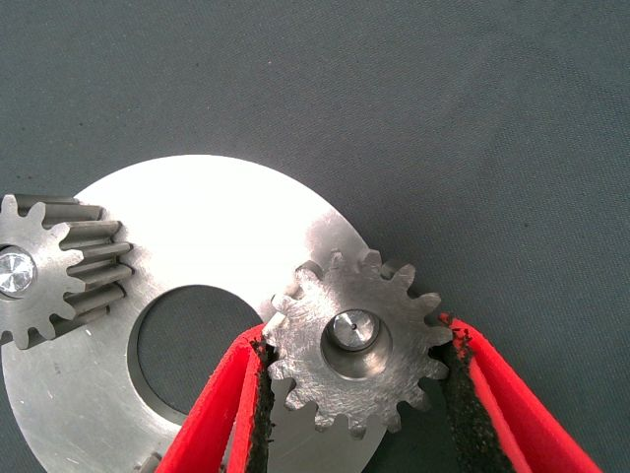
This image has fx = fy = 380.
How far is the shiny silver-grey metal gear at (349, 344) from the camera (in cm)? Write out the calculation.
True span ≈ 3.7 cm
Opposite edges: (276, 354), (450, 331)
Apparent span = √((450 - 276)² + (354 - 331)²) = 176 px
Distance from the camera = focal length · true span / apparent span = 380 · 3.7 / 176 = 8.0 cm
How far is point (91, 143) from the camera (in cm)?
13.6
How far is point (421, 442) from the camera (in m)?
0.139
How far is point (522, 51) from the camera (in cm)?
13.2
